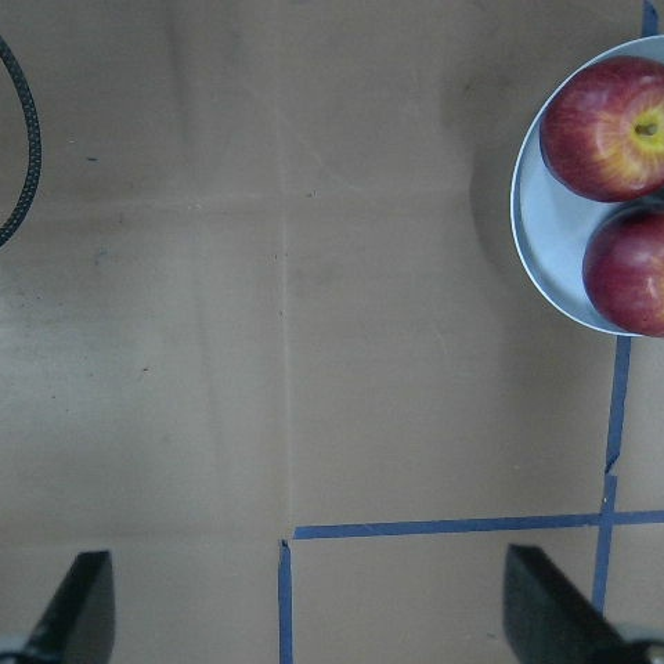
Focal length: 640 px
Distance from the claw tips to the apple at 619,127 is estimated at 11.7 inches.
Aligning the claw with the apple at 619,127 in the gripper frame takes 6.9 inches to the right and 5.8 inches up.
